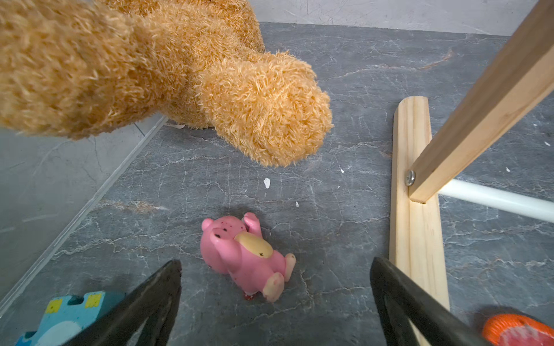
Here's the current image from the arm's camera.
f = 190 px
Compute the distance between the fingertips and the blue toy at <69, 312>. Give it in centimetres. Roughly is fine. Tell me briefly.

I estimate 14 cm.

Would the jaws have to travel up or down in the wrist-cam image to be aimed directly at the teddy bear at <149, 60>? Tell me briefly.

Up, as the camera sees it.

Forward gap along the approach axis between gripper tips and the teddy bear at <149, 60>? Give it in centimetres. Roughly is fine. Tell me briefly.

Still 7 cm.

which way to nudge the arm for the teddy bear at <149, 60>, left or right
Tell me briefly.

Hmm, left.

